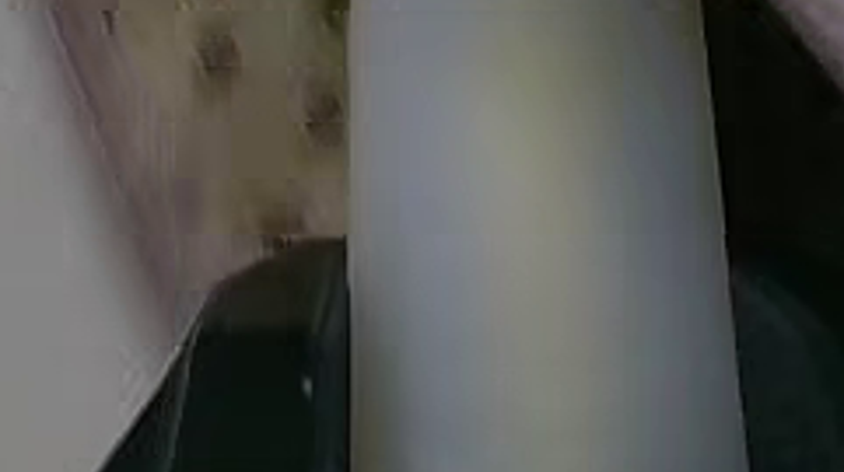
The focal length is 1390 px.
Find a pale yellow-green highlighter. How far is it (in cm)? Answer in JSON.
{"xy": [523, 428], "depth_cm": 7.6}
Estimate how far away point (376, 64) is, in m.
0.088
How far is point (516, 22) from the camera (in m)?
0.086
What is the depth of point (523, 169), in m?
0.083
